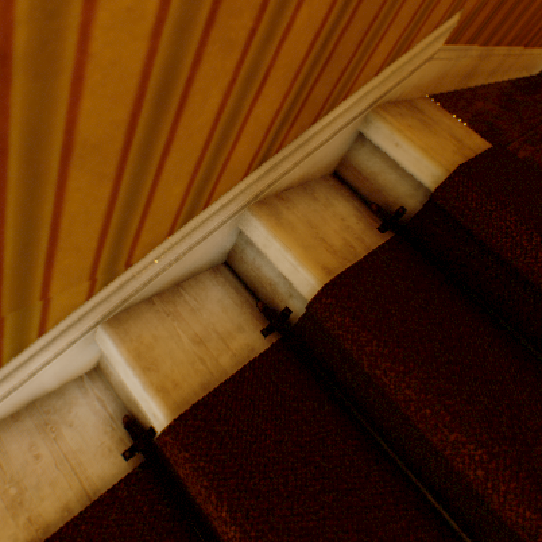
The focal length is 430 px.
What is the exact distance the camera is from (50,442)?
0.95 meters

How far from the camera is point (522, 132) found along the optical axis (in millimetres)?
1511

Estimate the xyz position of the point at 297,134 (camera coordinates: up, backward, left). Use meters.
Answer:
(0.30, -0.90, -0.05)

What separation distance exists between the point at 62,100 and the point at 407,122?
2.96ft

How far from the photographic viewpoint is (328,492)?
0.90 meters

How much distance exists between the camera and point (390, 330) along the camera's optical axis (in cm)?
91

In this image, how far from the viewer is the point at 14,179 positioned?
0.47 metres

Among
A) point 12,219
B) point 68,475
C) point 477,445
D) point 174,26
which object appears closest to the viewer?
point 174,26

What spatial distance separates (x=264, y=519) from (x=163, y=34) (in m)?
0.80

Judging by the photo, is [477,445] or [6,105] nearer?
[6,105]

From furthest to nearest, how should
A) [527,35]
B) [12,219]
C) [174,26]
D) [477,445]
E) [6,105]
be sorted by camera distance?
[527,35]
[477,445]
[12,219]
[174,26]
[6,105]

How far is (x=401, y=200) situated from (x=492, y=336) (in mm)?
392

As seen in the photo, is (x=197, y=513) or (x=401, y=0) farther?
(x=197, y=513)

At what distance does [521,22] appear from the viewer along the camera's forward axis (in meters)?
1.48

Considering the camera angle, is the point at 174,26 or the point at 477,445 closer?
the point at 174,26

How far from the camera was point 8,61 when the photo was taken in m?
0.36

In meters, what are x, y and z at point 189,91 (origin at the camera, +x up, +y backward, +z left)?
(0.25, -0.56, 0.11)

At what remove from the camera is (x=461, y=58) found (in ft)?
4.21

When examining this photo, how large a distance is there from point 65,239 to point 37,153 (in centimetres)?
18

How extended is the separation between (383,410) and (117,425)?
1.99 ft

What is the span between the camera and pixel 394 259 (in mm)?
1079

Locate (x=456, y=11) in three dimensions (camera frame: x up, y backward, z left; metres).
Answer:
(0.63, -1.00, -0.44)

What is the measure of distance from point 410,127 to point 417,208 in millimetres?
208
